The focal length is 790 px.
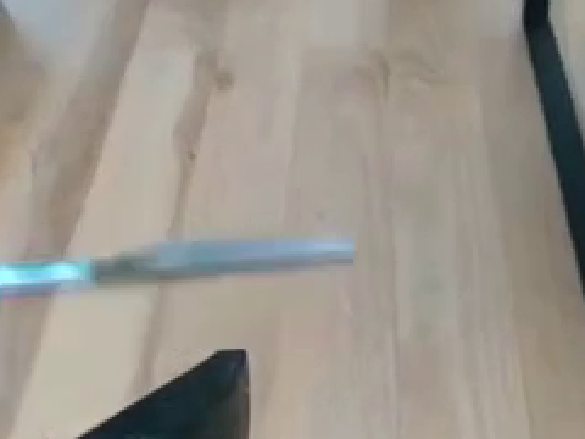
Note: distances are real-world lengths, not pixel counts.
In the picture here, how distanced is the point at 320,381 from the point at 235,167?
12.5 cm

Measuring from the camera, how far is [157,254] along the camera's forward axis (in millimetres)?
343

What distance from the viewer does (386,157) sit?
14.75 inches

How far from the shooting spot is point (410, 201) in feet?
1.16

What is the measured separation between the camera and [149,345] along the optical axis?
0.31 m

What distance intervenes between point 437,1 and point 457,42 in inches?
1.70

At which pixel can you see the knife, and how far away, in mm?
(71, 271), 340 mm

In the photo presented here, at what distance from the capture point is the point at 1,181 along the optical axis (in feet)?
1.26

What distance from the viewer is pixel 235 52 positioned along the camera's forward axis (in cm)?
44.1

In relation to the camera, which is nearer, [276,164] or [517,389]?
[517,389]

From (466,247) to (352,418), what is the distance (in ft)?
0.31

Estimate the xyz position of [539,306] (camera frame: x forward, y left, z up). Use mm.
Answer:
(308, -100, -35)

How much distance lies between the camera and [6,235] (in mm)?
360

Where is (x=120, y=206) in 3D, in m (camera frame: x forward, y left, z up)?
(0.366, 0.077, 0.006)

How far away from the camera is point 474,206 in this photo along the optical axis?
13.69 inches

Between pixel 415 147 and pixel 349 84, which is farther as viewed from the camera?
pixel 349 84

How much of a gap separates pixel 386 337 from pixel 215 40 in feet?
0.73

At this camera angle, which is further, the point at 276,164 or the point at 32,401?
the point at 276,164
